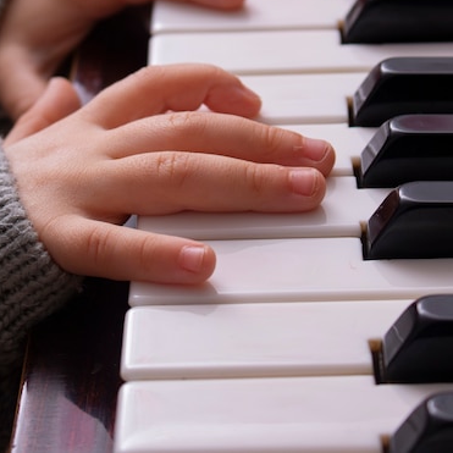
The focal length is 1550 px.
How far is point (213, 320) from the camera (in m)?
0.298
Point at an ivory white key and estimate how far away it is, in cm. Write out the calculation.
Position in the image: (255, 340)
Opposite edges: (123, 347), (387, 330)
Span in the image = √((387 - 123)² + (347 - 330)²) = 265 px
Physical span ≈ 5.0 cm
Depth = focal length × physical span / span in the image = 1550 × 5.0 / 265 = 29.2 cm
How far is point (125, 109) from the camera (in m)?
0.344
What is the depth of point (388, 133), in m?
0.320
